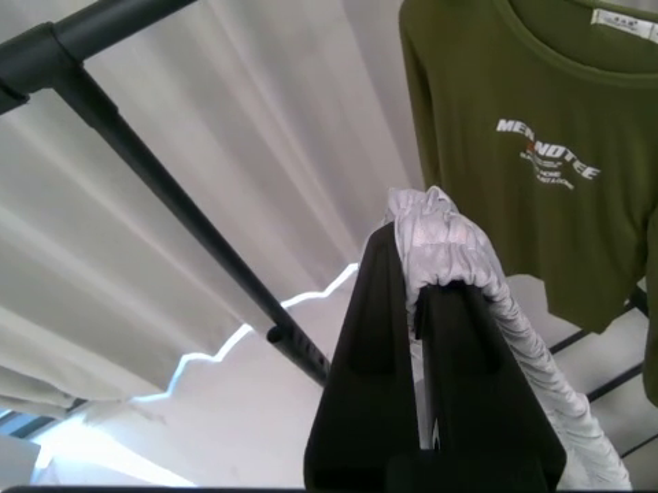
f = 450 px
depth of pixel 98,201 - 1.08 meters
3D dist pixel 340,226 to pixel 296,80 - 0.49 meters
pixel 296,80 range from camera - 1.04 meters
